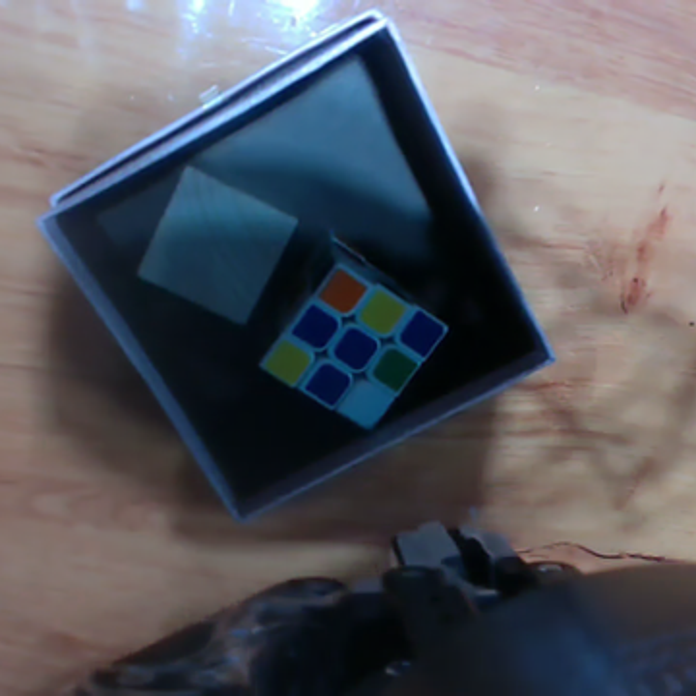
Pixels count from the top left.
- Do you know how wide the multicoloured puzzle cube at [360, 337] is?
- Around 2.1 inches, I'd say.
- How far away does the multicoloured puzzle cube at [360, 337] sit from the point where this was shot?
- It's about 13.8 inches away.
